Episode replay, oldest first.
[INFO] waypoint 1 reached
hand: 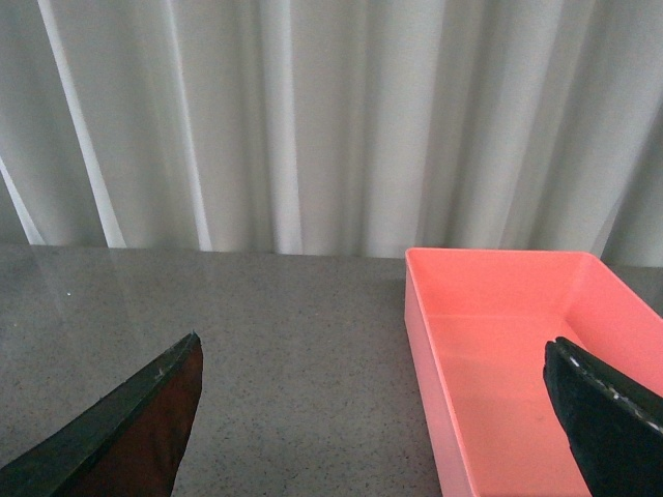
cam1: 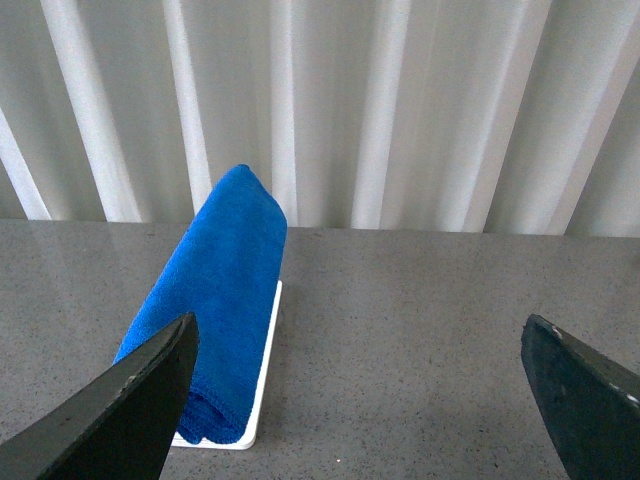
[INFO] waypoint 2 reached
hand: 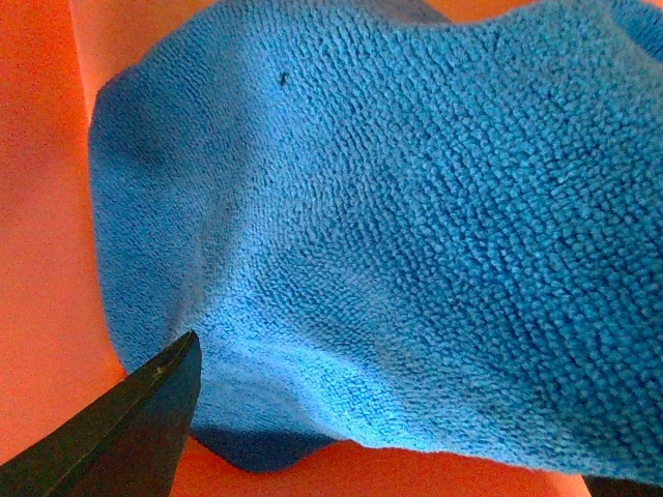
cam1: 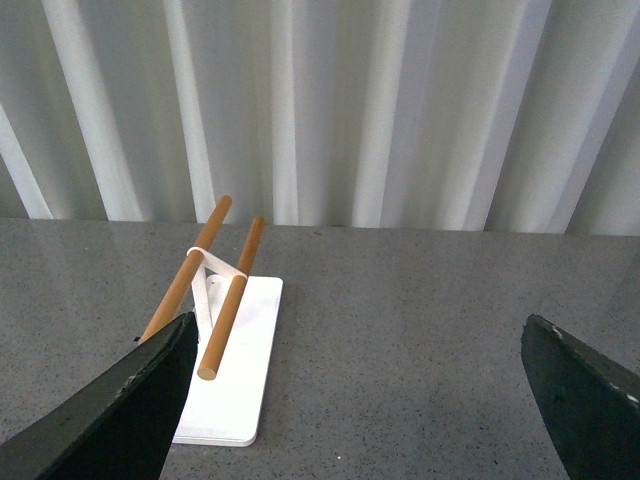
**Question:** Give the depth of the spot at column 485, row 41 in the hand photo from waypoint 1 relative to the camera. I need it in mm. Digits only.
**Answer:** 569

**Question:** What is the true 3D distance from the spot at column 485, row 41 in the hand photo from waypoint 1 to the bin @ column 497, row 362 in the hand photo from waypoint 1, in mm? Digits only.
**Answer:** 433

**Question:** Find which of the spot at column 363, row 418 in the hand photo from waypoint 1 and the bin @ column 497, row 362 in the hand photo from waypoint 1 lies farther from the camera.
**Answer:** bin @ column 497, row 362 in the hand photo from waypoint 1

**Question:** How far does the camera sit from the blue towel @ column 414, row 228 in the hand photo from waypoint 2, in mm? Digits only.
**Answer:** 72

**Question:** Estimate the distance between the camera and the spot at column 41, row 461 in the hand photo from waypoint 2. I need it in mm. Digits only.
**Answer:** 62

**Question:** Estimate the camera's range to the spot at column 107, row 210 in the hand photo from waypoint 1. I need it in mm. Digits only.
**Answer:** 690

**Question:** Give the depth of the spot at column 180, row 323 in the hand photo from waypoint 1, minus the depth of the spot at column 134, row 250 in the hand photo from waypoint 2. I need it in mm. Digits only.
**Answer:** 404

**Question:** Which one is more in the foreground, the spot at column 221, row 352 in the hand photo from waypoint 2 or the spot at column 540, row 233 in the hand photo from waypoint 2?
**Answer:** spot at column 540, row 233 in the hand photo from waypoint 2

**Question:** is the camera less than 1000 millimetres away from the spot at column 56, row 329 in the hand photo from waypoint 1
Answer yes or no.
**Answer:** yes

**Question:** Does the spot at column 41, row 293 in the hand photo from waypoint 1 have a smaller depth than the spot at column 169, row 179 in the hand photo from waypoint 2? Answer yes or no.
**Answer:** no

